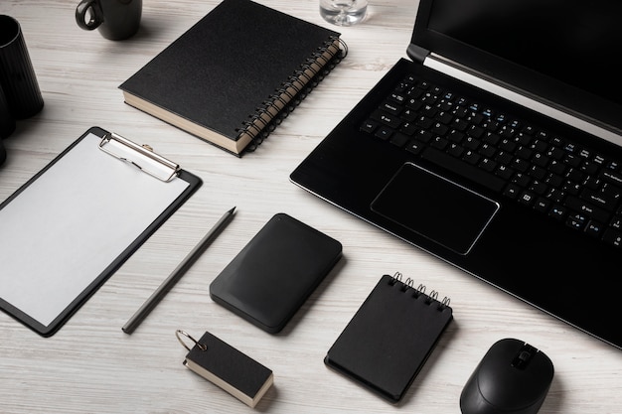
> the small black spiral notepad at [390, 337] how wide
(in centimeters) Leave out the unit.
7.5
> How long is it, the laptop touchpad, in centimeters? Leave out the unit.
10.6
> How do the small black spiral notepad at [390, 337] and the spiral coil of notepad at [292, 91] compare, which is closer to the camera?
small black spiral notepad
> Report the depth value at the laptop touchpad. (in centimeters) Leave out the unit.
103.2
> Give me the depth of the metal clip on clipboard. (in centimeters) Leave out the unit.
108.6
